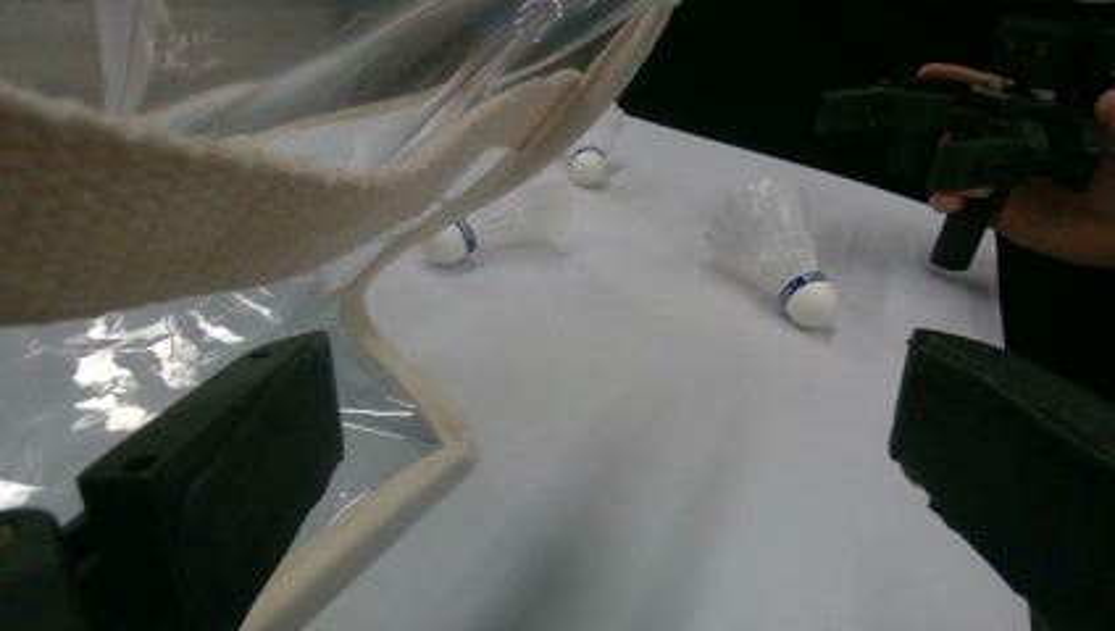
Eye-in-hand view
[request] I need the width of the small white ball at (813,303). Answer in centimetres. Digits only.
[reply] 2.4
